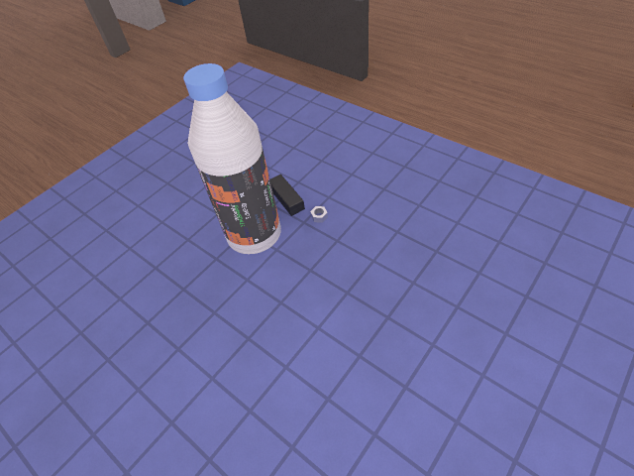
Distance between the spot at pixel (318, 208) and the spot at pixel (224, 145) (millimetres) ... 153
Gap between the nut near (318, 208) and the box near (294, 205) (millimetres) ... 12
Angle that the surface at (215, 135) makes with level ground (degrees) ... 65
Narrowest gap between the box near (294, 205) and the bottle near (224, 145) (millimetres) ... 14
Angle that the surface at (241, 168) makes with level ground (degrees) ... 90
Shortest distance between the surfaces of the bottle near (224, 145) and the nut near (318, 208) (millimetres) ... 35
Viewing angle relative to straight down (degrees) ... 39
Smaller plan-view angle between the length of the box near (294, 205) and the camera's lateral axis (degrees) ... 58
